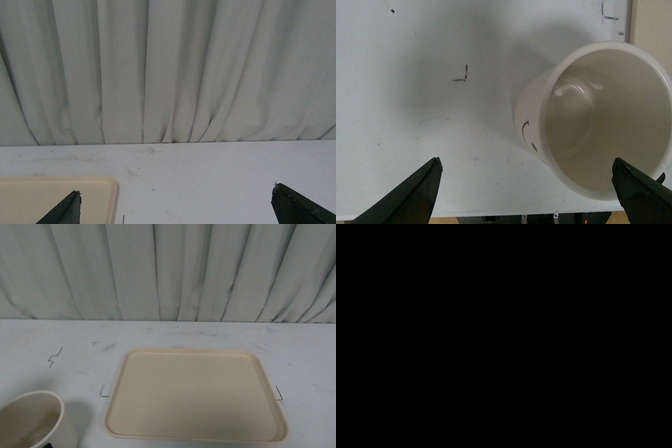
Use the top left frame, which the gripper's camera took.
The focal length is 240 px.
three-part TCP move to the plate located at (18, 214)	Left: 9.8 inches, down: 10.5 inches, forward: 8.9 inches.
